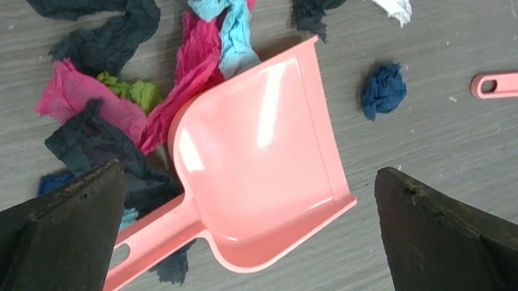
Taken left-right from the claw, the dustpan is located 0.7 cm to the right.
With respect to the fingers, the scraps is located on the left.
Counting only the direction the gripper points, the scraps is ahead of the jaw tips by 12.1 cm.
